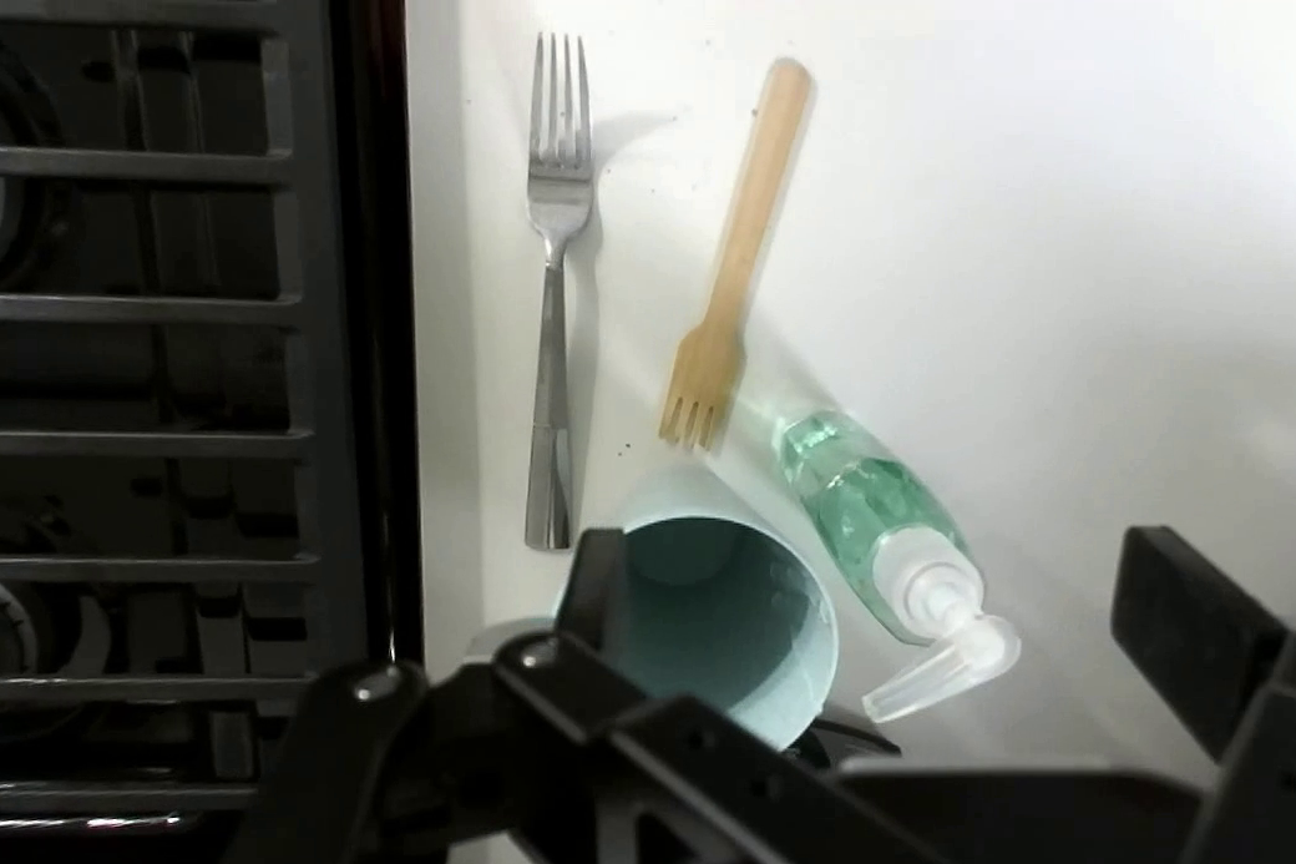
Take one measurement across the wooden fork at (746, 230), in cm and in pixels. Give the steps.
True size ≈ 16.2 cm
Edge pixels: (685, 446), (795, 62)
Size in pixels = sqrt((795 - 685)^2 + (446 - 62)^2) = 399 px
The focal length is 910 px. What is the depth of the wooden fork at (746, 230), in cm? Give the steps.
Distance from the camera = focal length * true size / size in pixels = 910 * 16.2 / 399 = 36.9 cm
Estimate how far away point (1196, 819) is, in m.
0.079
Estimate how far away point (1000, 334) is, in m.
0.392
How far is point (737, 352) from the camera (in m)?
0.387
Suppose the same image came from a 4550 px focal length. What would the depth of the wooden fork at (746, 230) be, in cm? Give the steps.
Distance from the camera = focal length * true size / size in pixels = 4550 * 16.2 / 399 = 184.7 cm
